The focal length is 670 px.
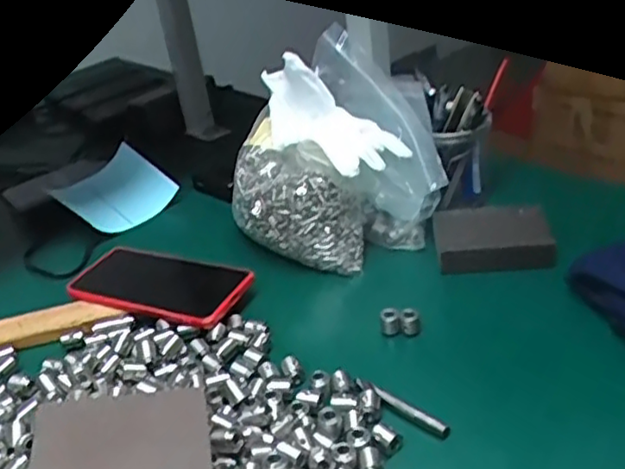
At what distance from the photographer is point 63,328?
58.4 centimetres

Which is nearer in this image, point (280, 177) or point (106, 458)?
point (106, 458)

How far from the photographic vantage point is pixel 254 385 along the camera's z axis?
50.1 cm

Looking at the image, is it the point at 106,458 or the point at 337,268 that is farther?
the point at 337,268

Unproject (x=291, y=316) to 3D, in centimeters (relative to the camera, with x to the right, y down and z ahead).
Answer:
(-2.2, 8.5, 69.5)

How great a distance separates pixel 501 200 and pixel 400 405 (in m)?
0.359

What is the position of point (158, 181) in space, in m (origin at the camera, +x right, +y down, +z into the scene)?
(-0.178, -0.061, 0.772)

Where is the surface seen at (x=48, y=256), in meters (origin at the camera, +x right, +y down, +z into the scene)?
(-0.284, 0.024, 0.722)

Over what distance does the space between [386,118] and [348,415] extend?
30.4cm

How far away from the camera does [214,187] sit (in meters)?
0.788

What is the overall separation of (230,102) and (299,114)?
1.482 ft

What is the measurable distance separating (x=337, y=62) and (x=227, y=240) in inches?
8.71

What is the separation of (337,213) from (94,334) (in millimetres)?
241

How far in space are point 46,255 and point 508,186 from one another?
1.667ft

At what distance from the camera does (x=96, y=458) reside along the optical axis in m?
0.362

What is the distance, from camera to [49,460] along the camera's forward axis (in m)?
0.360

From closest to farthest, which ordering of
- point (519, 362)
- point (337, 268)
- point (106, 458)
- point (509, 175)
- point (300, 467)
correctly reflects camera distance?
point (106, 458) < point (300, 467) < point (519, 362) < point (337, 268) < point (509, 175)

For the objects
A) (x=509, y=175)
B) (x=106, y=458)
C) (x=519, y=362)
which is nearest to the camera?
(x=106, y=458)

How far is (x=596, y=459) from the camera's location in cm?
54.9

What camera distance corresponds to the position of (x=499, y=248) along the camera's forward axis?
1.987 feet

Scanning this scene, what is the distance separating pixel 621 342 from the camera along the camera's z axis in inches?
20.09

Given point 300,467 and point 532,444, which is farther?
point 532,444

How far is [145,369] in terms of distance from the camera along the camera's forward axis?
513mm
